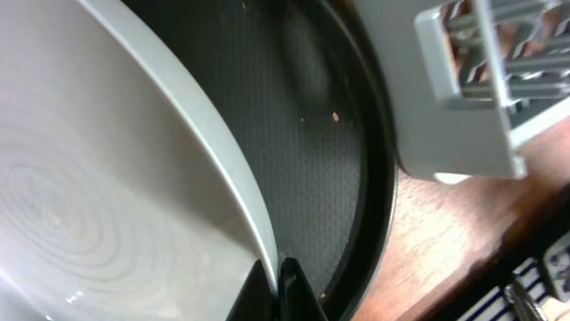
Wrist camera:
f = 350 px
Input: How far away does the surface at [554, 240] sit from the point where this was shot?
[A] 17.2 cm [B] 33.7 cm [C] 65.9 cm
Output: [B] 33.7 cm
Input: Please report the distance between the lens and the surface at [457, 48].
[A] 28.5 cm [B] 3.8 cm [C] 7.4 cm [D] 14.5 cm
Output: [A] 28.5 cm
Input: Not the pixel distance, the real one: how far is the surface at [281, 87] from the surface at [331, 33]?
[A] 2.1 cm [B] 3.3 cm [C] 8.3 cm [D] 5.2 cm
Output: [D] 5.2 cm
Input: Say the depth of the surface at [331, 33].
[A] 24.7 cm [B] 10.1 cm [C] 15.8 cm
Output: [A] 24.7 cm
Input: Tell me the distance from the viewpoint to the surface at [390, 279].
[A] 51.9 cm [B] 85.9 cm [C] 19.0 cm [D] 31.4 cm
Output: [D] 31.4 cm
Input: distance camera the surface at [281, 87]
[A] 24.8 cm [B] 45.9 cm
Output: [A] 24.8 cm
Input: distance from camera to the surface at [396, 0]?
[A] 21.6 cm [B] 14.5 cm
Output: [A] 21.6 cm
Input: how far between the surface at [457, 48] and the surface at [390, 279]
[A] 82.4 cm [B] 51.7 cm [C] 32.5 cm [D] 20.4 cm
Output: [D] 20.4 cm
